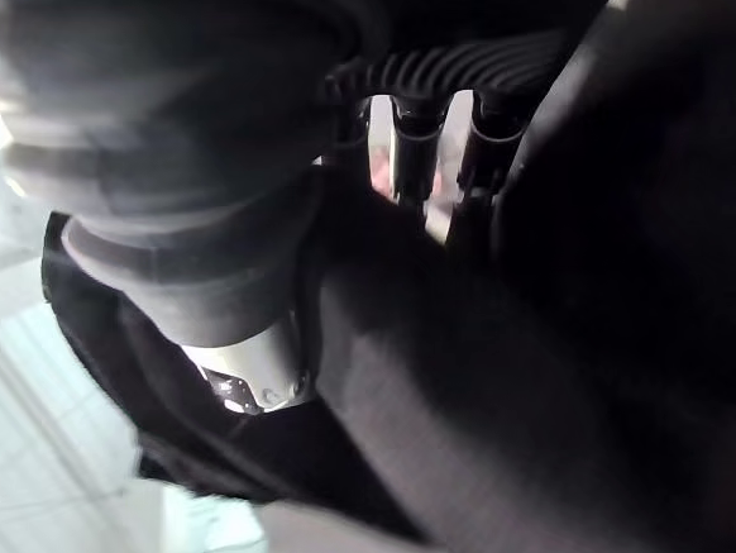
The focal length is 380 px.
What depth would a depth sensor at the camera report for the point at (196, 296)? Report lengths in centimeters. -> 6.2
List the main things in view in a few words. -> Dark fabric-like material, a grey rounded object with a shiny silver end, black ridged part with prongs, pale background surface
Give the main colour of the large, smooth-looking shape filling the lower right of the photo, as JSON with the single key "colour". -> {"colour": "black"}
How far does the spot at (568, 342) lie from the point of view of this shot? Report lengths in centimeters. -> 8.5
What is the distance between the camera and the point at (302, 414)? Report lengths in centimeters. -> 11.1
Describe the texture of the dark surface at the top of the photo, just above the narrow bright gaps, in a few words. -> Curved parallel ridges
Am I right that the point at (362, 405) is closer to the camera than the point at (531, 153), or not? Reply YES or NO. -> YES
